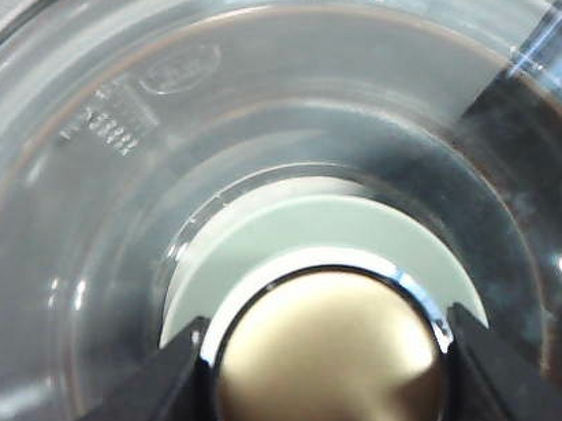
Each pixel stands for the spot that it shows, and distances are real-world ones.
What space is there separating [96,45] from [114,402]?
0.12m

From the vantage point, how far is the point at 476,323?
4.68 inches

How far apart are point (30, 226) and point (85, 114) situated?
38 millimetres

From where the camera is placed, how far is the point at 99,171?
205mm

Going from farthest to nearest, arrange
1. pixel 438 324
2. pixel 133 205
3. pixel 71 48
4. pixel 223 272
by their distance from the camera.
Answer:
1. pixel 133 205
2. pixel 71 48
3. pixel 223 272
4. pixel 438 324

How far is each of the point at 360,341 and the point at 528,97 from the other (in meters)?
0.11

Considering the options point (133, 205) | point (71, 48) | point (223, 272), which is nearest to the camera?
point (223, 272)

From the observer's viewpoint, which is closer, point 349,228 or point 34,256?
point 349,228

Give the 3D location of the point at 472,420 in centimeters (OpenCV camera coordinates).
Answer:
(3.1, 3.4, 10.0)

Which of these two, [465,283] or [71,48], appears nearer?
[465,283]

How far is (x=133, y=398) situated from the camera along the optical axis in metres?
0.09

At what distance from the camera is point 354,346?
0.11 metres

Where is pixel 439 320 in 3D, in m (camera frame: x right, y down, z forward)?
(0.028, 0.019, 0.107)

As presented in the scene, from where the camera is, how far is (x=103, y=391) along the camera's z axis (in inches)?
8.32

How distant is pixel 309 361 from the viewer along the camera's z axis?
10.9 centimetres

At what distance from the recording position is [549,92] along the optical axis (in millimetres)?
180

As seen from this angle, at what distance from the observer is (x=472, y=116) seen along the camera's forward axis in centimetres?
19.4

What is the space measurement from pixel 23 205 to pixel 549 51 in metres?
0.16

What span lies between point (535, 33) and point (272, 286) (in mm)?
119

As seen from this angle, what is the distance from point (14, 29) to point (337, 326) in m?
0.13

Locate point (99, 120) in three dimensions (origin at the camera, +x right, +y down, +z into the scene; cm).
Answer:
(-5.5, -2.8, 19.6)

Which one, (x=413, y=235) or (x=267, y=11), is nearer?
(x=413, y=235)

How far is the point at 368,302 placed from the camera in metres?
0.11
